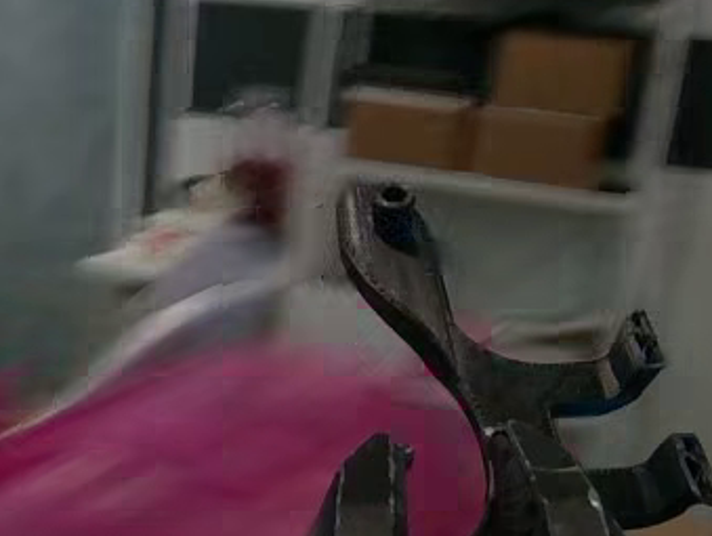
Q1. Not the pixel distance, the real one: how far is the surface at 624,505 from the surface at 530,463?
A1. About 2.4 cm.

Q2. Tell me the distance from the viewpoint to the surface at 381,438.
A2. About 10.1 cm.

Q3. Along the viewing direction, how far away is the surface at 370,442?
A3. About 10.1 cm.

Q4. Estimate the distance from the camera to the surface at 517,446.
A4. About 9.6 cm.

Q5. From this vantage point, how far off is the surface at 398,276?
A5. About 12.7 cm.

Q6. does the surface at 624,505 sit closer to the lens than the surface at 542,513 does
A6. No.

